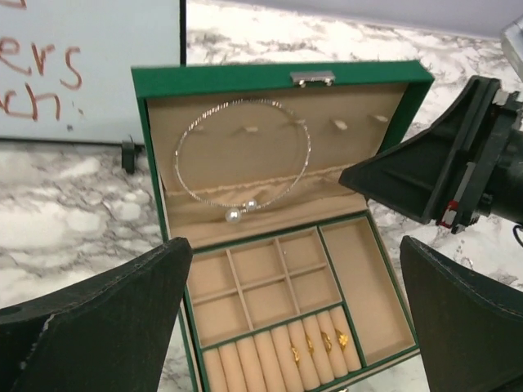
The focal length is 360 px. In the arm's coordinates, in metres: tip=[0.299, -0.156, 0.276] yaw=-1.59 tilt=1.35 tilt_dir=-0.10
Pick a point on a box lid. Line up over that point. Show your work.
Box lid: at (242, 157)
Going straight down, the gripper lands at: (227, 319)
Gap right in the image ~ -0.011 m (as if seen from straight overhead; perspective puts the point's pixel right of the landing spot)
Gap up in the image ~ 0.118 m
Image right, in the arm's axes = (cos(yaw), sin(yaw)) = (cos(-1.59), sin(-1.59)) = (-0.019, -1.000)
Image up, in the arm's axes = (-sin(yaw), cos(yaw)) = (1.000, -0.019)
Move = gap right * image right + gap up * image up = -0.011 * (-0.019, -1.000) + 0.118 * (1.000, -0.019) = (0.118, 0.009) m
Target = tip + move = (0.299, -0.156) + (0.118, 0.009) = (0.417, -0.147) m
Distance to move = sqrt(0.118**2 + 0.009**2) = 0.118 m
Lined up before the move (within 0.02 m)? 0.118 >= 0.02, so no
